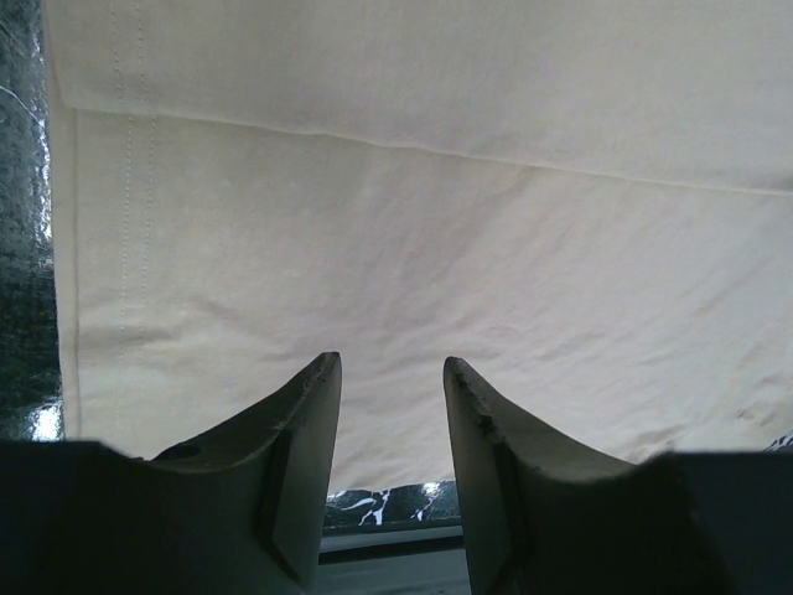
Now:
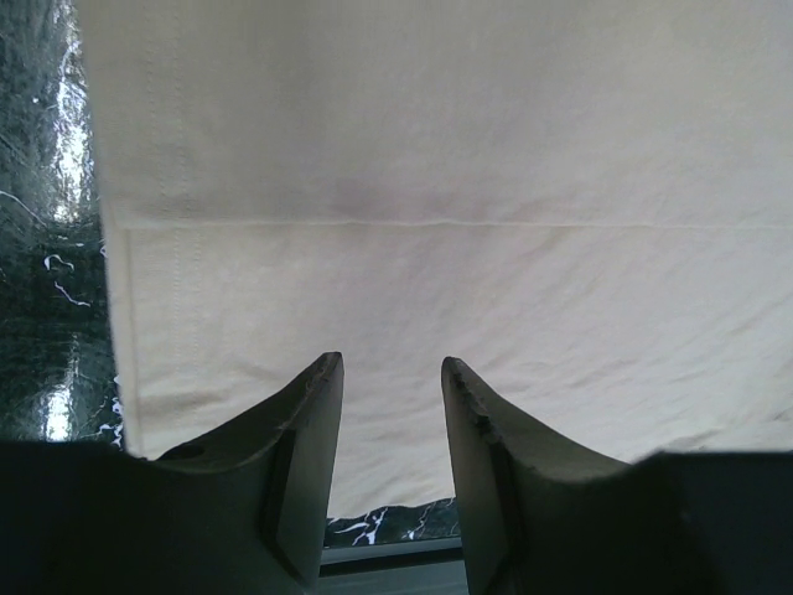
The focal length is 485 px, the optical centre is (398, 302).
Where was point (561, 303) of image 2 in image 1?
[531, 257]
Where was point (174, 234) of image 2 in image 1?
[127, 127]
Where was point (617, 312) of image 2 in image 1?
[586, 275]
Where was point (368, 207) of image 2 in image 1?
[336, 121]
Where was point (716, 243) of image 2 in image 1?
[680, 206]
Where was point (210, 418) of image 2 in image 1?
[157, 362]
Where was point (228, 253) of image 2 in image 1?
[186, 157]
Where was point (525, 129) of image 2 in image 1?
[495, 52]
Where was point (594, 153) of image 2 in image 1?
[561, 88]
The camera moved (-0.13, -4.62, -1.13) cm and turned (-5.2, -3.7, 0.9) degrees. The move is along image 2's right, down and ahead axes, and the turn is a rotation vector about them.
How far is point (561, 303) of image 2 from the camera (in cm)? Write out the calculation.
Same point in image 1: (531, 257)
Lens distortion: small
Corrected for the turn = (531, 257) rotated by (5.2, 3.7, -0.9) degrees = (566, 208)
Parallax in y = 208 - 303 = -95 px
Pixels from centre = 208 - 302 = -94 px
Depth = (focal length * move down - pixels from centre * move ahead) / parallax = (485 * (-4.62) - (-94) * (-1.13)) / (-95) = (-2240.7 - 106.22) / (-95) = -2346.92 / (-95) = 24.7 cm
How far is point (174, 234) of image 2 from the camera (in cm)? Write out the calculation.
Same point in image 1: (127, 127)
Lens distortion: small
Corrected for the turn = (127, 127) rotated by (5.2, 3.7, -0.9) degrees = (155, 87)
Parallax in y = 87 - 234 = -147 px
Pixels from centre = 87 - 302 = -215 px
Depth = (focal length * move down - pixels from centre * move ahead) / parallax = (485 * (-4.62) - (-215) * (-1.13)) / (-147) = (-2240.7 - 242.95) / (-147) = -2483.65 / (-147) = 16.9 cm
